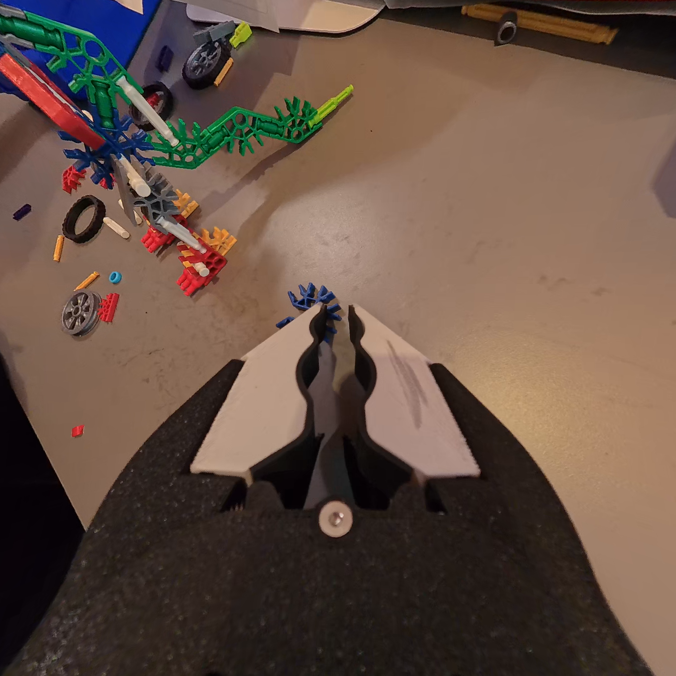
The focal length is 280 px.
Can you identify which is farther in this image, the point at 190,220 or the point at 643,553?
the point at 190,220

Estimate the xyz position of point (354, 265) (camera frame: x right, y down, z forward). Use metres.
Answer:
(0.010, -0.041, 0.162)

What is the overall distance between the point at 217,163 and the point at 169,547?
0.251 metres

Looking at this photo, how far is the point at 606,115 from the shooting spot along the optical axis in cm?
13.6

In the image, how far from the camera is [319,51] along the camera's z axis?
210 mm

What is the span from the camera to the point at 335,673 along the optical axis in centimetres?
3.6

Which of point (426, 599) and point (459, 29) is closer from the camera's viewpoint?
point (426, 599)

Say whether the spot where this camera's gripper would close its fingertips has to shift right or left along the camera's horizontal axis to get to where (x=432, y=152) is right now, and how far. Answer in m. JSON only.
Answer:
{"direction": "right", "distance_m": 0.053}

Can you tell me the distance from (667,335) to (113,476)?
0.297 metres

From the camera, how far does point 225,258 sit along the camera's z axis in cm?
19.0

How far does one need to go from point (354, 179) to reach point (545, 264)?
0.116m

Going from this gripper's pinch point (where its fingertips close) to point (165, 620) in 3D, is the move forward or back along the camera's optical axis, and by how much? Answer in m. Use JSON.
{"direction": "back", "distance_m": 0.112}

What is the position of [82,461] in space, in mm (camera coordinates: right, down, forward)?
(-175, 85, 195)

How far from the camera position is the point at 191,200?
21.9cm

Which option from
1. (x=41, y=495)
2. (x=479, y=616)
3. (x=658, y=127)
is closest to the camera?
(x=479, y=616)

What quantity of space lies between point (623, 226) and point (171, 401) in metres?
0.255

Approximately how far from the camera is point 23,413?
23.0 centimetres

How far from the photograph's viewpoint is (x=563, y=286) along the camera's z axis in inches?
4.96

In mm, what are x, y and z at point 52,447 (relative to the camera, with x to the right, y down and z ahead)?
(-209, 80, 207)

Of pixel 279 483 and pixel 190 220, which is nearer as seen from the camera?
pixel 279 483

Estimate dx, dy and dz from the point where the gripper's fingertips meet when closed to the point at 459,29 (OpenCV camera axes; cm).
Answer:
(7.4, -17.5, 2.2)

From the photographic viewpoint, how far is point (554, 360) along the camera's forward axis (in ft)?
0.397

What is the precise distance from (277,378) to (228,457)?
1.10 inches

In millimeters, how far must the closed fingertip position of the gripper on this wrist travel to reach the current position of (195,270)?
103

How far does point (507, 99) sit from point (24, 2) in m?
0.370

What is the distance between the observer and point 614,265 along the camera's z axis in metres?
0.121

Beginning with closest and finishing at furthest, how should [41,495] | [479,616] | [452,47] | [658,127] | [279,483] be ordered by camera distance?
[479,616] < [279,483] < [658,127] < [452,47] < [41,495]
